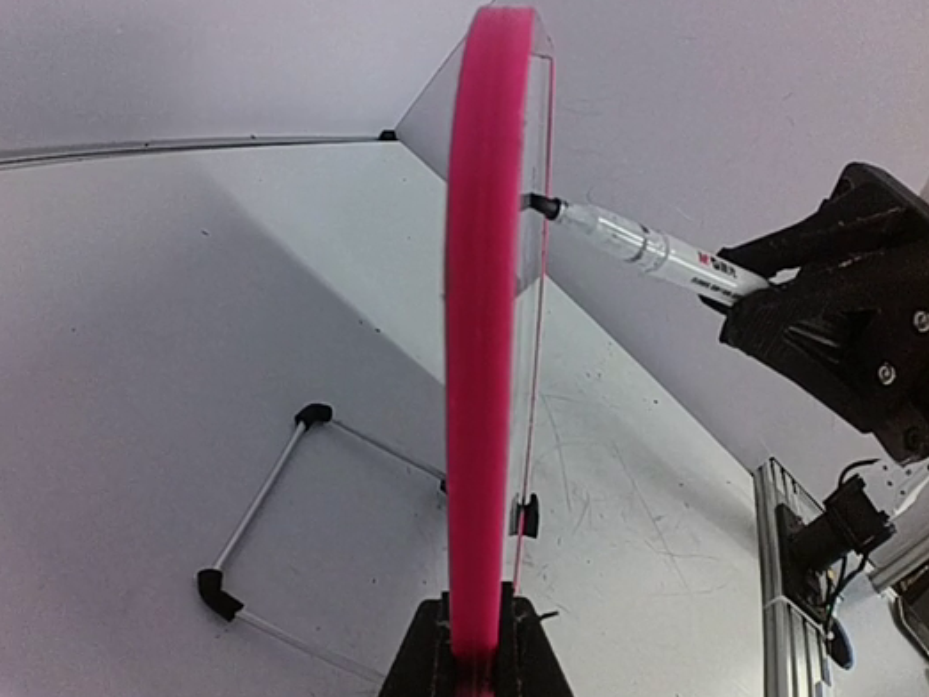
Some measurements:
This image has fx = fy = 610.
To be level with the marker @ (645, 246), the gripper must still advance 2.2 in.
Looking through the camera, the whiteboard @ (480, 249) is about 2.1 in away.
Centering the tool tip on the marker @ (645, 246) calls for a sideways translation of 1.4 in right.
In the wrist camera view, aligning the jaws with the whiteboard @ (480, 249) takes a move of 0.0 in left and 2.7 in up.
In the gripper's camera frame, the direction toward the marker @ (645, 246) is up.
